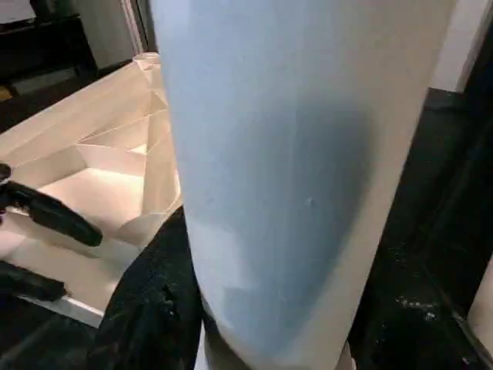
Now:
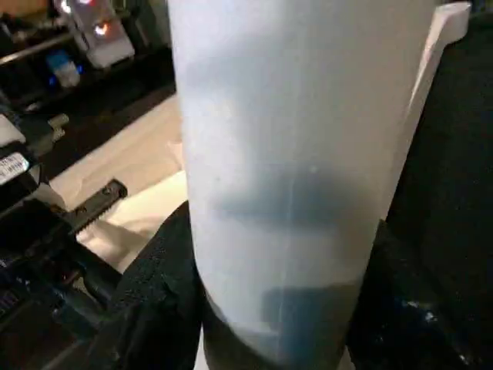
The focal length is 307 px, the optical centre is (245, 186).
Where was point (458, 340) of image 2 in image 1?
on the gripper
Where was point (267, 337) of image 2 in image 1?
out of view
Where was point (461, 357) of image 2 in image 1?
on the gripper
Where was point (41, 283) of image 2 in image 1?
out of view
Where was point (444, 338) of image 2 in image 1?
on the gripper
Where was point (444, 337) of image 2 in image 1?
on the gripper
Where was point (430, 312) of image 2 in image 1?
on the gripper
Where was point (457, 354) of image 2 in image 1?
on the gripper
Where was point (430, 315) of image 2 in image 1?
on the gripper
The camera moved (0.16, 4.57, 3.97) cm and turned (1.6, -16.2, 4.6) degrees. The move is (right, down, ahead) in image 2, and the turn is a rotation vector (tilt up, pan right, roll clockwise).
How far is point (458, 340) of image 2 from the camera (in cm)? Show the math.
In image 1: it moves with the camera, so can't triangulate
Estimated depth ≈ 5.5 cm
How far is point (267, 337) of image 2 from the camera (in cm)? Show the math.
In image 1: out of view, so can't triangulate
Estimated depth ≈ 7.0 cm
